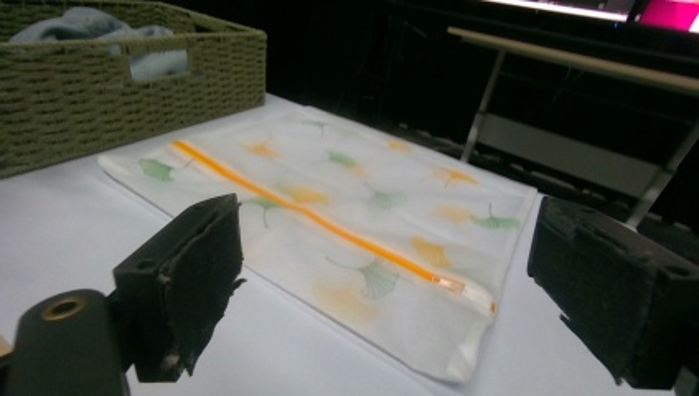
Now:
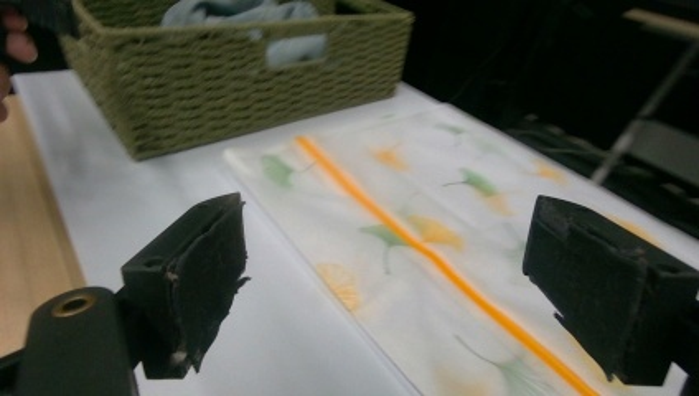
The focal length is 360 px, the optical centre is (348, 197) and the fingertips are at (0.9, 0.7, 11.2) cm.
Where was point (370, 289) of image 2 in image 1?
[252, 239]
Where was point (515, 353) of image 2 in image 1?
[371, 260]
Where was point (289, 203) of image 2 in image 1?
[171, 192]
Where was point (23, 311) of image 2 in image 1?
out of view
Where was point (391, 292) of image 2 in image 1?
[270, 238]
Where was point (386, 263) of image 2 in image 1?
[264, 220]
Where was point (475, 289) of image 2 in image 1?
[341, 227]
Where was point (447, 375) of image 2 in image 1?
[321, 284]
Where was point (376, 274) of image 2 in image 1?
[257, 228]
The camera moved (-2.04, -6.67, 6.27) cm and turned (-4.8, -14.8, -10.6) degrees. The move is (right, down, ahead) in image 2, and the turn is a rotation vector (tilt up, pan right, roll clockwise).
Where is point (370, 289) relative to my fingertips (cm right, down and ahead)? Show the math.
Same point in image 1: (252, 239)
Lens distortion: small
With the camera's turn undone = (252, 239) rotated by (4.8, 14.8, 10.6) degrees = (344, 199)
Disparity in y = 199 - 289 = -90 px
Pixels from centre = 199 - 197 = 2 px
Depth = (focal length * move down - pixels from centre * move ahead) / disparity = (360 * (-6.67) - 2 * 6.27) / (-90) = (-2401.2 - 12.54) / (-90) = -2413.74 / (-90) = 26.8 cm
Right of the camera = (x - centre x) * depth / focal length = (370 - 348) * 26.8 / 360 = 1.6 cm
Down from the camera = (y - centre y) * depth / focal length = (289 - 197) * 26.8 / 360 = 6.8 cm
From the fingertips = (right, down, depth) - fingertips = (1.6, 6.8, 26.8) - (0.9, 0.7, 11.2) = (0.7, 6.1, 15.6) cm
Between the fingers? no
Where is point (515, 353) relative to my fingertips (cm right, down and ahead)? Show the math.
Same point in image 1: (371, 260)
Lens distortion: small
With the camera's turn undone = (371, 260) rotated by (4.8, 14.8, 10.6) degrees = (457, 244)
Disparity in y = 244 - 353 = -109 px
Pixels from centre = 244 - 197 = 47 px
Depth = (focal length * move down - pixels from centre * move ahead) / disparity = (360 * (-6.67) - 47 * 6.27) / (-109) = (-2401.2 - 294.69) / (-109) = -2695.89 / (-109) = 24.7 cm
Right of the camera ≈ 11.6 cm
Down from the camera ≈ 10.9 cm
From the fingertips = (right, down, depth) - fingertips = (11.6, 10.9, 24.7) - (0.9, 0.7, 11.2) = (10.7, 10.2, 13.5) cm
Between the fingers? no
